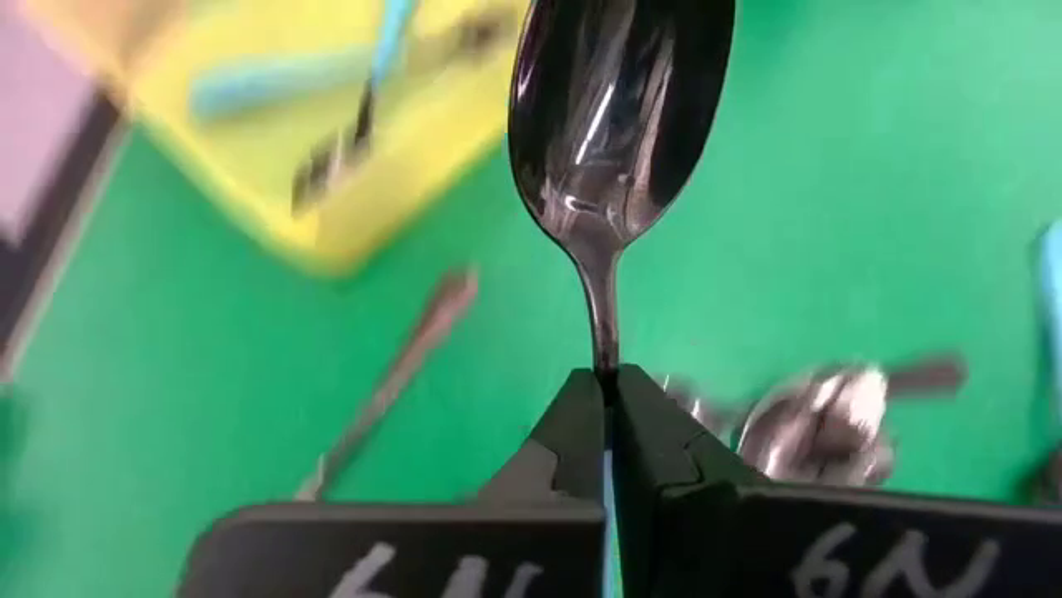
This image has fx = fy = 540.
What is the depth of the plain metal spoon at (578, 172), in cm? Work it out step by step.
Actual size ≈ 3.3 cm
Edge pixels: (512, 159), (678, 192)
Size in pixels = √((678 - 512)² + (192 - 159)²) = 169 px
Depth = focal length × actual size / size in pixels = 540 × 3.3 / 169 = 10.5 cm
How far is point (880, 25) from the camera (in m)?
0.32
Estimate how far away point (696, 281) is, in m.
0.25
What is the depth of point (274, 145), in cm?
26.0
